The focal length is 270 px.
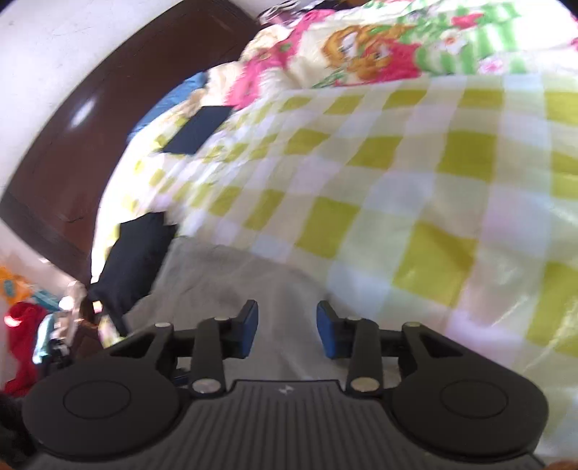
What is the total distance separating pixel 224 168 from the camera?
1.716 ft

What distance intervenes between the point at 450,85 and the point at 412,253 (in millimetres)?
269

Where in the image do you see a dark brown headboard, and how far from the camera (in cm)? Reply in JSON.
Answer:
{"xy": [83, 145], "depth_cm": 83.1}

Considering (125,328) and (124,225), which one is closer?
(125,328)

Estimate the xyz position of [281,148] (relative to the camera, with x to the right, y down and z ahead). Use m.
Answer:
(-0.004, -0.145, 0.395)

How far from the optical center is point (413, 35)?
368mm

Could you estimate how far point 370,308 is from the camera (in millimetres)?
193

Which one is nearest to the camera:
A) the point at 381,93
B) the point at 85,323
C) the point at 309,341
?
the point at 309,341

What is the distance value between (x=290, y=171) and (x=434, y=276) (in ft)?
0.766

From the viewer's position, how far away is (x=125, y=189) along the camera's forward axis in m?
0.769

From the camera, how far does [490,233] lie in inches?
6.37

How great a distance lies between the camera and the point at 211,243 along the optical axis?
1.307 feet

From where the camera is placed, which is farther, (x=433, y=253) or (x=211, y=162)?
(x=211, y=162)

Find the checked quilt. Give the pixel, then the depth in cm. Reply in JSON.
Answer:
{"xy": [415, 188], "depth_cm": 22.5}

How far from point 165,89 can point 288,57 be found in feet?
1.849

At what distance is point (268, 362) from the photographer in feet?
0.748

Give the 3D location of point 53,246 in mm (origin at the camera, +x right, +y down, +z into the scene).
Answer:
(-937, 16, 792)

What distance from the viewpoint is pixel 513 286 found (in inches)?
5.27

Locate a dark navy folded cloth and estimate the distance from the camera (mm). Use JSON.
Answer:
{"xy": [134, 260], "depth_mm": 483}

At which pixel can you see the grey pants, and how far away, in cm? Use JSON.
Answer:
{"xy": [224, 275], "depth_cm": 31.0}

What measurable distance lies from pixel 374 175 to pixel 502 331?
19.5cm
